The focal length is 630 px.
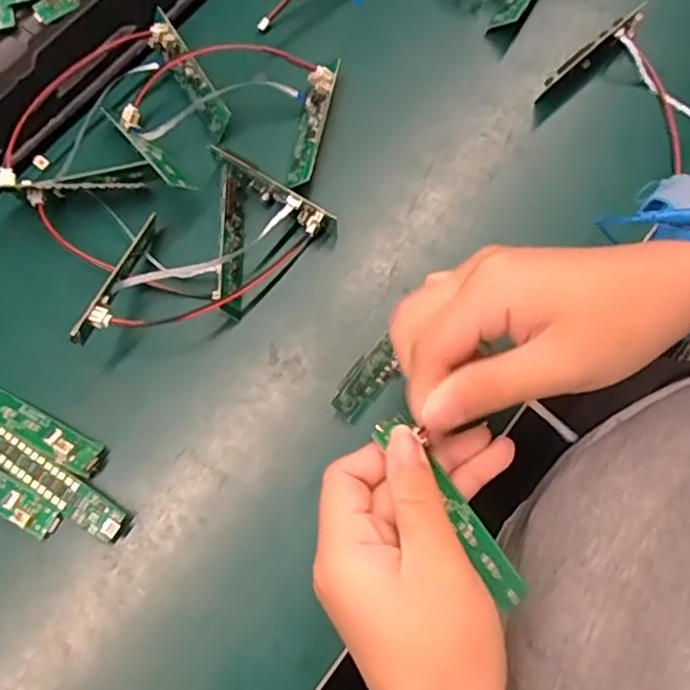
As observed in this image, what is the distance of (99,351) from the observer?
1.110ft

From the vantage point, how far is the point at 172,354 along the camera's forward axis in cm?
34.0

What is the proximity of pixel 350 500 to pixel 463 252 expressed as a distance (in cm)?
16.7

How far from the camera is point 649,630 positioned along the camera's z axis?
253 millimetres

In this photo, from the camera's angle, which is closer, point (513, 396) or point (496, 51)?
point (513, 396)

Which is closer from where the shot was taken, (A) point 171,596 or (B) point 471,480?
(B) point 471,480

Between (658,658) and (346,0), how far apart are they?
15.46 inches

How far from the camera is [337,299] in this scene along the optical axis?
34.5 cm

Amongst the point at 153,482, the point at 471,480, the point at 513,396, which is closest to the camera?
the point at 513,396

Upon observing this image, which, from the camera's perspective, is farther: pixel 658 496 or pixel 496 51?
pixel 496 51

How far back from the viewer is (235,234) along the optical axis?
0.34m

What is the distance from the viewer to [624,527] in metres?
0.30

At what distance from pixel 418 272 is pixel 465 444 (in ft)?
0.38

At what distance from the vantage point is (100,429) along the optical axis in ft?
1.08

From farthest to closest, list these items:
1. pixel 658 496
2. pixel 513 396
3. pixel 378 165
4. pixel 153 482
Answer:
pixel 378 165 > pixel 153 482 > pixel 658 496 > pixel 513 396

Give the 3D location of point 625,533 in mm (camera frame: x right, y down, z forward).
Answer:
(131, 88, 297)

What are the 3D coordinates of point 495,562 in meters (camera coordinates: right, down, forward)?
(0.059, 0.084, 0.246)

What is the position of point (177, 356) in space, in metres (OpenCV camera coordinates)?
(-0.090, 0.006, 0.340)

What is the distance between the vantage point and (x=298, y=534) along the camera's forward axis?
1.029 feet

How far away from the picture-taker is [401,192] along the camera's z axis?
0.36 meters

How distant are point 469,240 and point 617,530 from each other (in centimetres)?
16.6

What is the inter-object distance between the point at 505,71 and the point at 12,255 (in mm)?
309

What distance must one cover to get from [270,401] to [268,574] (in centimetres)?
8.5
